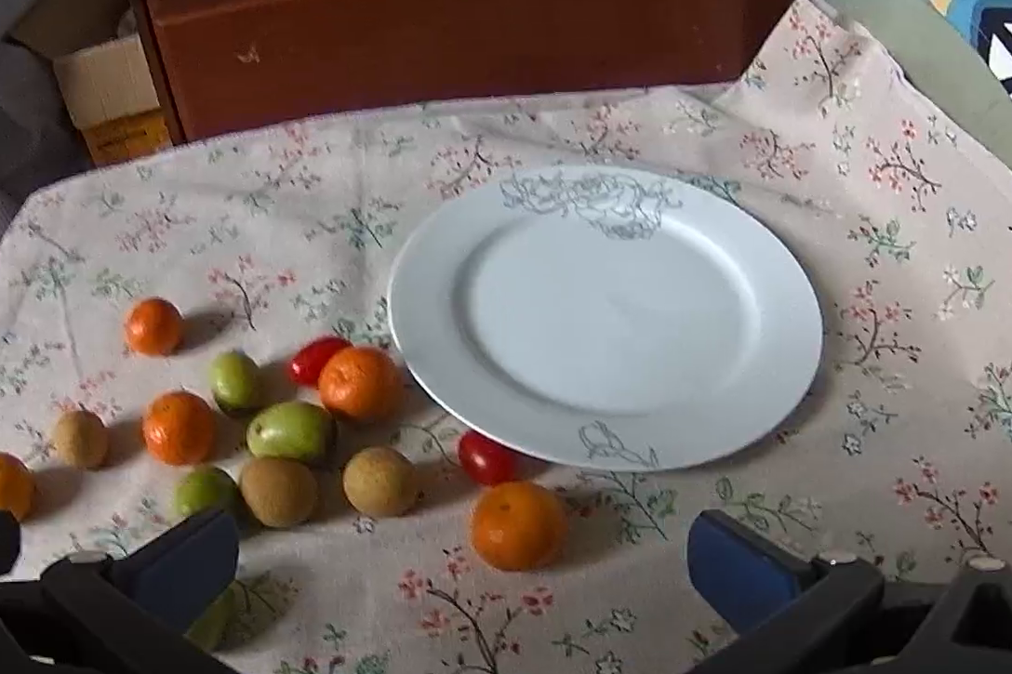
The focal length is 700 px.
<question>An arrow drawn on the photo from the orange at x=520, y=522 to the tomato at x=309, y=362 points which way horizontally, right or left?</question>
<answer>left</answer>
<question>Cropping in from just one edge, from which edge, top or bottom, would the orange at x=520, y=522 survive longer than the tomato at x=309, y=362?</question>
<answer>top</answer>
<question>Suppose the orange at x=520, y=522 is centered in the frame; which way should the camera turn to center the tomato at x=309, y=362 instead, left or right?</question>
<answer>left</answer>
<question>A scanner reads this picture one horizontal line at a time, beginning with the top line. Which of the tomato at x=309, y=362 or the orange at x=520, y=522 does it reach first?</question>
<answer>the tomato</answer>
